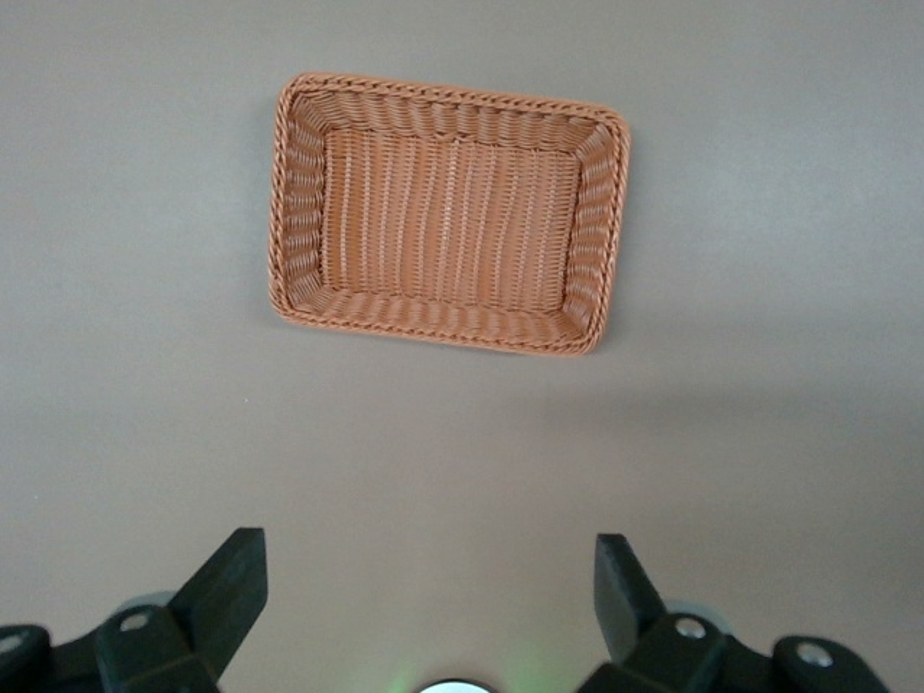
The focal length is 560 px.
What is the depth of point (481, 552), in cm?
67.6
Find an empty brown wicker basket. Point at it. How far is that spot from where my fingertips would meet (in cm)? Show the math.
Where the fingertips would meet: pixel (431, 564), depth ≈ 16.4 cm
Empty brown wicker basket: pixel (289, 202), depth ≈ 56.4 cm
Ahead = object depth - fingertip depth = 56.4 - 16.4 = 40.0 cm
Right of the fingertips ≈ -16.9 cm
Down from the fingertips ≈ -21.4 cm
Total distance = sqrt(ahead^2 + right^2 + down^2) = sqrt(40.0^2 + (-16.9)^2 + (-21.4)^2) = 48.4 cm
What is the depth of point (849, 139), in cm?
58.9
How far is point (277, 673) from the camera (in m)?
0.709
